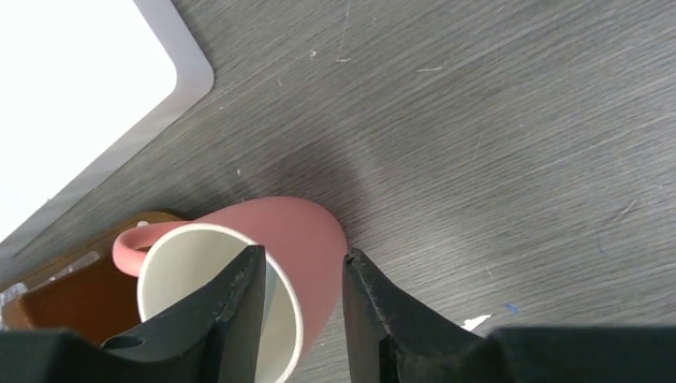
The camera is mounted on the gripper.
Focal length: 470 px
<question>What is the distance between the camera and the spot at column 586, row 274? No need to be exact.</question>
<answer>The spot at column 586, row 274 lies at roughly 24 centimeters from the camera.</answer>
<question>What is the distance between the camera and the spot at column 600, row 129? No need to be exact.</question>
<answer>The spot at column 600, row 129 lies at roughly 23 centimeters from the camera.</answer>
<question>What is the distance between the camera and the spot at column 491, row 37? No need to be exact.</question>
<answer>The spot at column 491, row 37 lies at roughly 24 centimeters from the camera.</answer>
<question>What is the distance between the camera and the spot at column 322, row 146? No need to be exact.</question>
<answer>The spot at column 322, row 146 lies at roughly 27 centimeters from the camera.</answer>
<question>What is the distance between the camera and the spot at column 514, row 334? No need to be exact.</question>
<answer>The spot at column 514, row 334 lies at roughly 3 centimeters from the camera.</answer>
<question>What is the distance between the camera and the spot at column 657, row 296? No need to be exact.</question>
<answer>The spot at column 657, row 296 lies at roughly 24 centimeters from the camera.</answer>
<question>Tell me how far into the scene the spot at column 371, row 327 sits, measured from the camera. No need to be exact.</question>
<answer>In camera coordinates, the spot at column 371, row 327 has a depth of 8 centimeters.</answer>
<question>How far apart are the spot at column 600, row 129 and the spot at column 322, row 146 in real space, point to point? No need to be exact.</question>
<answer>Measured in 3D, the distance from the spot at column 600, row 129 to the spot at column 322, row 146 is 14 centimeters.</answer>
